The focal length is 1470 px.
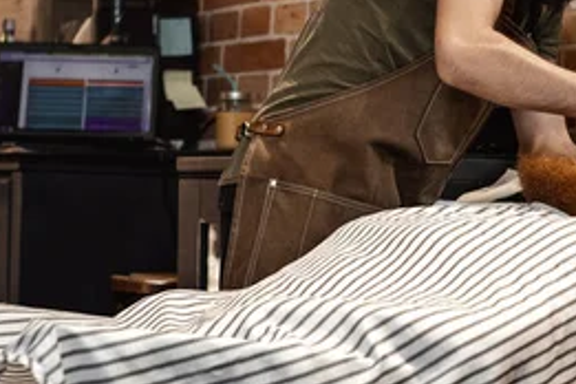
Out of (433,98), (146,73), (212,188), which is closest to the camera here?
(433,98)

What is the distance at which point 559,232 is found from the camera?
5.97ft

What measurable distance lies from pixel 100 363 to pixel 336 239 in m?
0.73

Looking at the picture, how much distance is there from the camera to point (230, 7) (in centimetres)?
404

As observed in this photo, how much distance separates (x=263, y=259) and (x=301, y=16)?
132cm

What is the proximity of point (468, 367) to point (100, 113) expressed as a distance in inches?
94.8

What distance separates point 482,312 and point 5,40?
2903 mm

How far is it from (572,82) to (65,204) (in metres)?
1.74

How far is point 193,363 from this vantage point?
4.94ft

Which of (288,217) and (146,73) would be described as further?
(146,73)

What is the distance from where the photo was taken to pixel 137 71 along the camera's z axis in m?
3.85

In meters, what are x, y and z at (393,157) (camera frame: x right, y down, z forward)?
(0.18, -0.06, 2.54)

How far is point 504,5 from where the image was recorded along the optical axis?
8.32ft

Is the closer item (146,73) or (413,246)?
(413,246)

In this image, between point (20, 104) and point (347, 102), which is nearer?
point (347, 102)

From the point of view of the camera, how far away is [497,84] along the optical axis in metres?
2.24

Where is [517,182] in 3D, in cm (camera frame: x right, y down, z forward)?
(40, -2, 253)

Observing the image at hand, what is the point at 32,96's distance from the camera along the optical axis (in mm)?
3908

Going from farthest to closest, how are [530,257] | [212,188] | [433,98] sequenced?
[212,188]
[433,98]
[530,257]

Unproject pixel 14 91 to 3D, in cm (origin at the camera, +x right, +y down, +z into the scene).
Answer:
(-71, -26, 391)

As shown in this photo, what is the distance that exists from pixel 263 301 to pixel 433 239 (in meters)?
0.29

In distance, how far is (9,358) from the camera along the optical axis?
152 centimetres

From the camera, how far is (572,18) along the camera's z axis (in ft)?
9.60
